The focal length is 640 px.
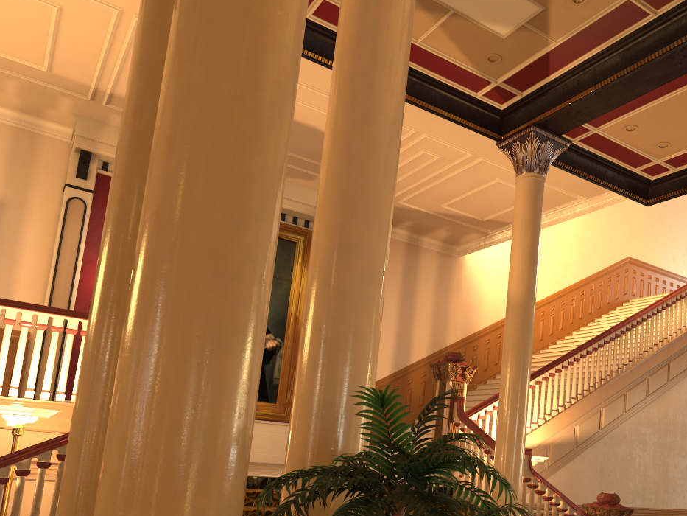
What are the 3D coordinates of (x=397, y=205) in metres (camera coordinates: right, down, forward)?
(0.98, -0.94, 11.90)

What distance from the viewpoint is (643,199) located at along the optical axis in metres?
9.53

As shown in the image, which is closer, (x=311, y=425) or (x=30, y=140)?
(x=311, y=425)

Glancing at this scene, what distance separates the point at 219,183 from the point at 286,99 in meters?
0.33

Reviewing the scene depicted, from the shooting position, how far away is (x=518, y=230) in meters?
7.77

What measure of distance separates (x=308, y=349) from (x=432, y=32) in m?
5.22

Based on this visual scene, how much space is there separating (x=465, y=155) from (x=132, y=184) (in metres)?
7.85

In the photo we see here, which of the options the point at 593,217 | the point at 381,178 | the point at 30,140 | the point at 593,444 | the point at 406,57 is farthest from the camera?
the point at 593,217

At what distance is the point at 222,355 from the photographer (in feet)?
5.06

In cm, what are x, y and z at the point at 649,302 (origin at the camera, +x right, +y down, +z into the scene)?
(740, 102, 1498)

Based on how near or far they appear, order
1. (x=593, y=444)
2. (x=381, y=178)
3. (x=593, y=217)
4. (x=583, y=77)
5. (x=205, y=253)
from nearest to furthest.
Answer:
(x=205, y=253)
(x=381, y=178)
(x=583, y=77)
(x=593, y=444)
(x=593, y=217)

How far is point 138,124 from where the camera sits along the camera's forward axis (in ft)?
8.19

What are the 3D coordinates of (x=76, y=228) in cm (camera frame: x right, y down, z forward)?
(-390, -39, 1000)

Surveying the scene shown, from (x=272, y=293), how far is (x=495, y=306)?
531 centimetres

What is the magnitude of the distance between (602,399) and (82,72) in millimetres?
8716

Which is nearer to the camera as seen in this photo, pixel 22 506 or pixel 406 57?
pixel 406 57

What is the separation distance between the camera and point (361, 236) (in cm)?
278

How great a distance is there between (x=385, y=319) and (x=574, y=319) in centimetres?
536

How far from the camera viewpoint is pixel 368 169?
287 centimetres

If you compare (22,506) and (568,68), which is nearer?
(22,506)

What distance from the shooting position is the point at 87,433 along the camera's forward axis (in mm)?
2180

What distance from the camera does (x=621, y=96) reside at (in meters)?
7.08

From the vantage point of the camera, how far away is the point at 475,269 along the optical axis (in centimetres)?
1388
